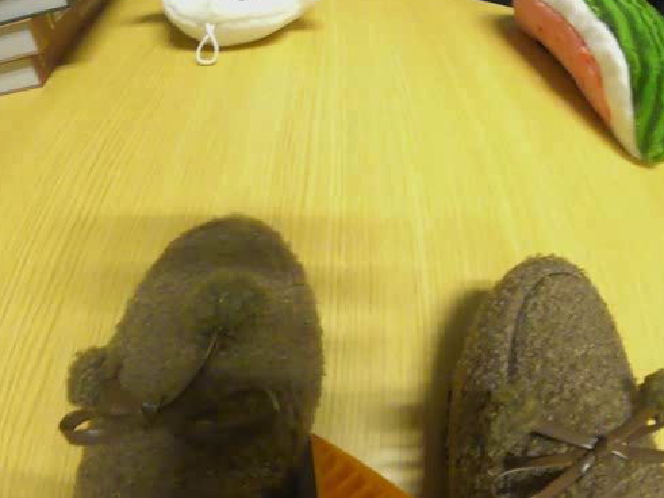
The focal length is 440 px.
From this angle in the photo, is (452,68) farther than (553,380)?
Yes

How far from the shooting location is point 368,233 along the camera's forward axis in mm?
243

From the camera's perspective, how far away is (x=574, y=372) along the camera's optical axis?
0.456ft

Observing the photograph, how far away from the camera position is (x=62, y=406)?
16.9 cm

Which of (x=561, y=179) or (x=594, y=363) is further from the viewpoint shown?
(x=561, y=179)

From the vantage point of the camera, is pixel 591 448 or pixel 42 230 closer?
pixel 591 448

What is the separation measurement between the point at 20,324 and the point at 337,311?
0.17m

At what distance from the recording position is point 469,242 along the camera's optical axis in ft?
0.80

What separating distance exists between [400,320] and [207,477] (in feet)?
0.45

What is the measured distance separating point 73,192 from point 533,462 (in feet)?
0.97

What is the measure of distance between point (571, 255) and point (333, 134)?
17.9cm

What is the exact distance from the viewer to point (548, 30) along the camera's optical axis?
35.7 centimetres

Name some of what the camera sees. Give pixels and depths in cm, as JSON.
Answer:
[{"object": "watermelon plush", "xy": [610, 54], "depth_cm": 27.7}, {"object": "wooden worktop", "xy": [352, 156], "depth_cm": 28.0}]

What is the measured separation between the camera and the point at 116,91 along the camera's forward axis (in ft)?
1.06

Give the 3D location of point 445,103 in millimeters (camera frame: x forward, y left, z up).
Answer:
(329, -92, 132)

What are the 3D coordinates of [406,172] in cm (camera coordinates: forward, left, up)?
(27.5, -4.8, 5.5)

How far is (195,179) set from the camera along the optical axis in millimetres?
261

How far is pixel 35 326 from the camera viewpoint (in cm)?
19.2
